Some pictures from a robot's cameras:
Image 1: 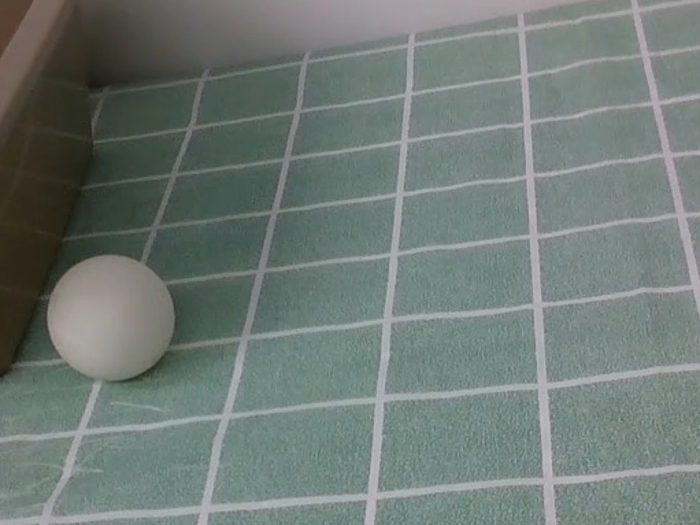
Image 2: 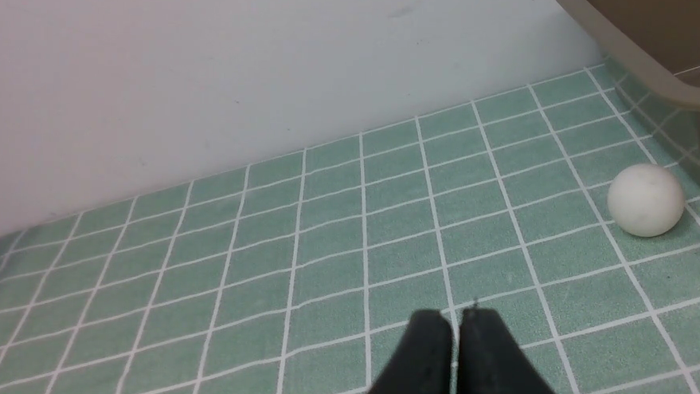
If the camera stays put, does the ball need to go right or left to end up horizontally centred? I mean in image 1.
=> right
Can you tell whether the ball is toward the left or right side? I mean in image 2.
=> right
